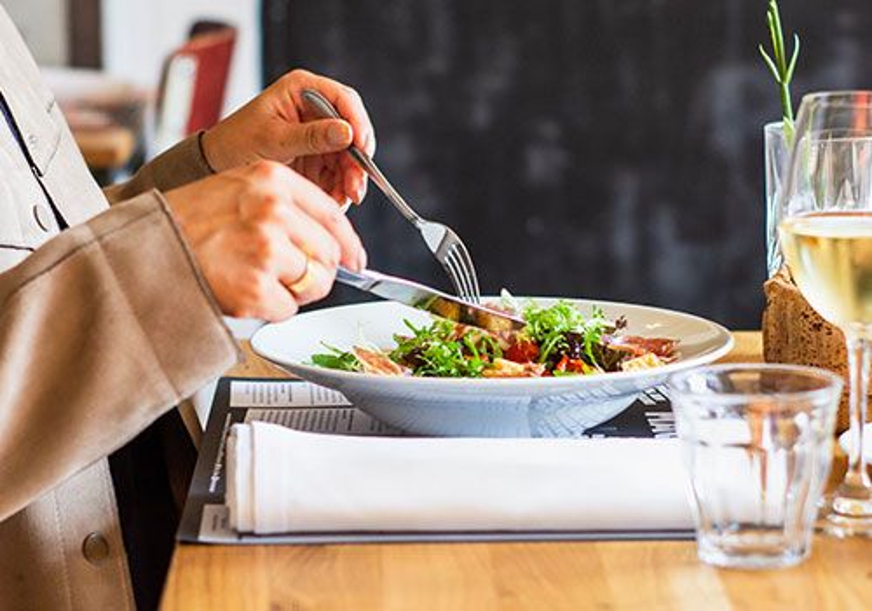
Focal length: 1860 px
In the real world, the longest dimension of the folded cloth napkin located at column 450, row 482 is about two hundred sixteen millimetres.
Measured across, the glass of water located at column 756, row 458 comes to ninety-two millimetres.
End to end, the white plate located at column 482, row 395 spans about two hundred fifty-two millimetres.
